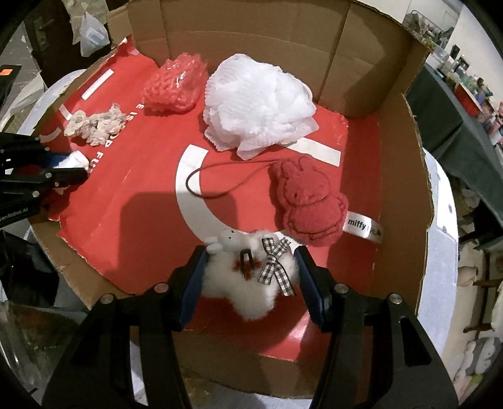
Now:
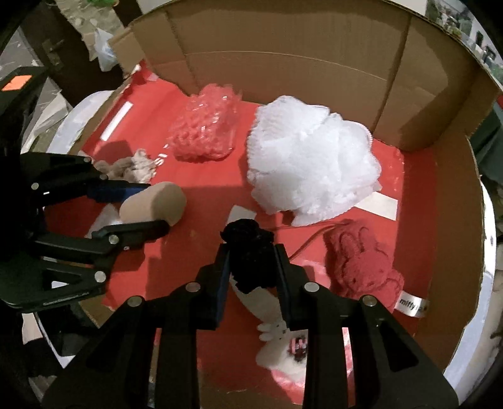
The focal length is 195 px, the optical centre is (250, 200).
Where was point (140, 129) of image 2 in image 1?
[117, 92]
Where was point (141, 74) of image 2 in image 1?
[126, 47]
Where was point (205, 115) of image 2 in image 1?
[176, 73]
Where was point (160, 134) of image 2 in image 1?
[134, 98]
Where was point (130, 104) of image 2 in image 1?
[112, 72]
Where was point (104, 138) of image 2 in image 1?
[85, 98]
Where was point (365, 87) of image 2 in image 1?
[310, 60]
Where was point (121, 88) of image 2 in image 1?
[107, 56]
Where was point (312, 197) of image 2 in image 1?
[252, 120]
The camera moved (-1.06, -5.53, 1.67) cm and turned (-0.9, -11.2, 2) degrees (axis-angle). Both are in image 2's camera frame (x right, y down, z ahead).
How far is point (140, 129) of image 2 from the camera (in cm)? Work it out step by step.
Match in image 1: (117, 92)
Lens distortion: too large to triangulate
Depth by eye ≈ 19.5 cm
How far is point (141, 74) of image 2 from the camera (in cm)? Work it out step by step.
Match in image 1: (126, 47)
Lens distortion: too large to triangulate
Depth by eye ≈ 18.2 cm
